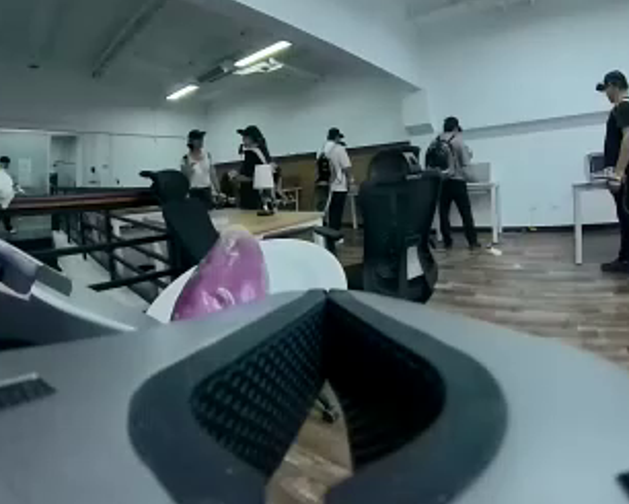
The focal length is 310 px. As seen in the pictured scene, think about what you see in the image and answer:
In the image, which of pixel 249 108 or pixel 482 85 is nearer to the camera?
pixel 482 85

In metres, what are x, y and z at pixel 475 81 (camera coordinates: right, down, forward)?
(1.985, -1.953, 3.055)

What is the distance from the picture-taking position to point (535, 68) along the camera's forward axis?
8.558ft

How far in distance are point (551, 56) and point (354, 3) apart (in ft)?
7.85

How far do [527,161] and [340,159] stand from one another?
2.36 m

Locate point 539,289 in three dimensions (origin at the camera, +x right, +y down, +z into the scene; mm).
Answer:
(1584, 360, 2000)

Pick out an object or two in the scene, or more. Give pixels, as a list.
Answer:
- eggplant (218, 276)

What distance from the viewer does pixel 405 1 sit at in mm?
2744

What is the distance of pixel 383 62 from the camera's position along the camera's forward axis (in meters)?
2.67

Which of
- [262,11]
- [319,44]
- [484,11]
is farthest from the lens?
[484,11]

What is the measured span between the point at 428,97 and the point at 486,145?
95.6 centimetres

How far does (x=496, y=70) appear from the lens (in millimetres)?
2869

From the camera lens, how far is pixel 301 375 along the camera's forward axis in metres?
0.11

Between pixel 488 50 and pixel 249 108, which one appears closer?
pixel 488 50

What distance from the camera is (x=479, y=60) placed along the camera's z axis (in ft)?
9.61

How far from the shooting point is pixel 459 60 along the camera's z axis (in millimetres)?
3064

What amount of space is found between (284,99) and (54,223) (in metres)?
4.46

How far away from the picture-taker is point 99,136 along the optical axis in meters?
4.23
